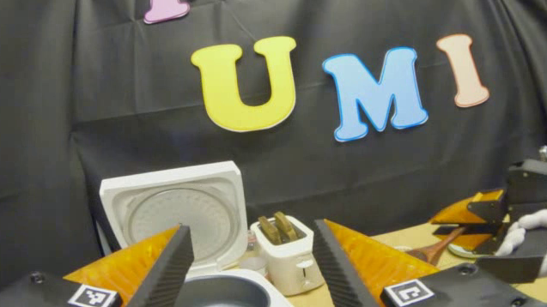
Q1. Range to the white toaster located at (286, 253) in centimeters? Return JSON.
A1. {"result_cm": 61.4}

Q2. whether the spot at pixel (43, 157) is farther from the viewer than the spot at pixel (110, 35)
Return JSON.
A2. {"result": false}

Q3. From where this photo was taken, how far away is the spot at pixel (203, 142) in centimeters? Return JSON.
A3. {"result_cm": 90.9}

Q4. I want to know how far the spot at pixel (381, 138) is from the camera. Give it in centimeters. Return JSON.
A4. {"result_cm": 91.7}

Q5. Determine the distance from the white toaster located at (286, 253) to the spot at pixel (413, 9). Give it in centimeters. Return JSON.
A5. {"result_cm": 106.0}

